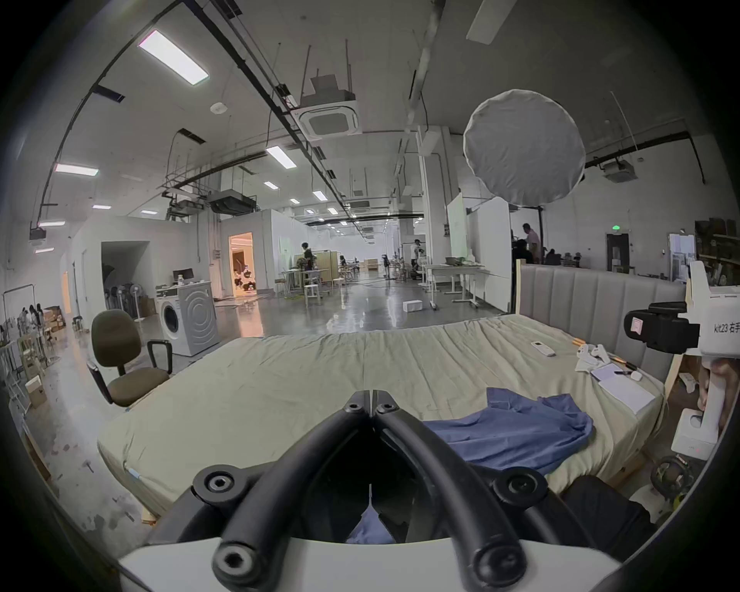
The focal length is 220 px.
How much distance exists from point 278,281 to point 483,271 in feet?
18.140

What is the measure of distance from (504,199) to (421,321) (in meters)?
2.060

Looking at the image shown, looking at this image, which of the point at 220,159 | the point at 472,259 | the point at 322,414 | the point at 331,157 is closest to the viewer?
the point at 322,414

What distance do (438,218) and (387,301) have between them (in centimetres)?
314.8

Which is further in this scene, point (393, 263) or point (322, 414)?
point (393, 263)

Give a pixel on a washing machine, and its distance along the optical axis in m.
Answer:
(188, 319), 1.965 m

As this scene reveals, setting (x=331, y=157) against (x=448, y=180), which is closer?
(x=448, y=180)

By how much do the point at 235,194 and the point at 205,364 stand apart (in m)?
6.742

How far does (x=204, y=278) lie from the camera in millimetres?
6123

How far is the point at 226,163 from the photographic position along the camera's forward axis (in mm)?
4035

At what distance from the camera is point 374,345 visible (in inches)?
42.32

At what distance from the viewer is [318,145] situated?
20.607 ft

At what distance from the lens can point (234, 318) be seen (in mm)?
4038

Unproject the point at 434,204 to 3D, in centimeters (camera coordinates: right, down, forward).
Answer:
(187.1, -268.7, 587.4)

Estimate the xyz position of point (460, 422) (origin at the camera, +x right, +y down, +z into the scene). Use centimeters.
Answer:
(23.4, 32.7, 48.0)

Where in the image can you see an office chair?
(119, 361)

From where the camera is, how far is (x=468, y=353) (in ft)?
2.874

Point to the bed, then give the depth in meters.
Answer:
(280, 380), 0.758 meters

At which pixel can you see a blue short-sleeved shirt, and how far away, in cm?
[516, 435], 38.2 cm

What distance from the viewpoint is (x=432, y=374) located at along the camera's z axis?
752 mm

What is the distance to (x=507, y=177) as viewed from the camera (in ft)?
3.822
